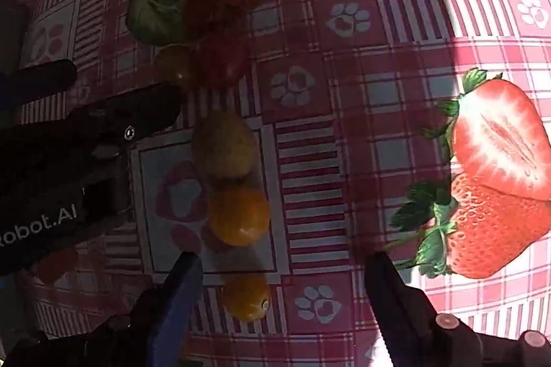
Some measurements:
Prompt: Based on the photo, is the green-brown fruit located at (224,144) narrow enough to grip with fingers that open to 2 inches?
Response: Yep.

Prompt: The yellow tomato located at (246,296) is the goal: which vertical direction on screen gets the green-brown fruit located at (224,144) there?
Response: Down.

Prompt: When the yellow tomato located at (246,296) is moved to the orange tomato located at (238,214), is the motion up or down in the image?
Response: Up.

